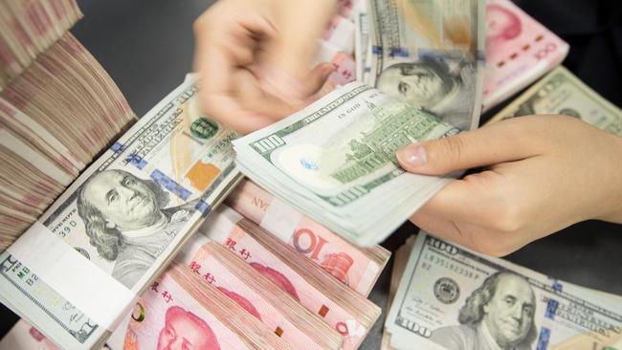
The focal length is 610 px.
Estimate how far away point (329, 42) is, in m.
0.494
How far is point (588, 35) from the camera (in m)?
0.471
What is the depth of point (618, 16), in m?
0.449
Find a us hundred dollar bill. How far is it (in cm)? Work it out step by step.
Pixel: (344, 161)
Endpoints: (237, 159), (448, 178)
Size in pixels = √((448 − 237)² + (178 − 159)²) = 212 px
Physical size ≈ 11.5 cm
Depth = focal length × physical size ÷ size in pixels = 610 × 11.5 ÷ 212 = 33.1 cm
